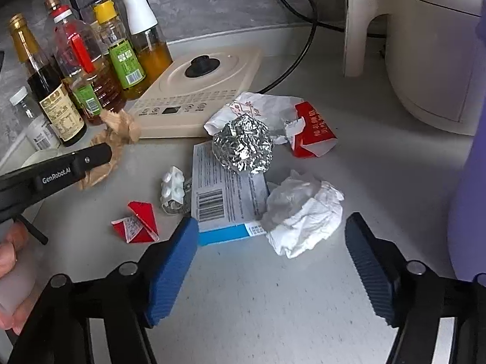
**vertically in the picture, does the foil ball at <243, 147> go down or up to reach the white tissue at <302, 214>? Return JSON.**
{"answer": "down"}

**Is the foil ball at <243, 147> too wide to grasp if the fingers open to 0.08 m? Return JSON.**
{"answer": false}

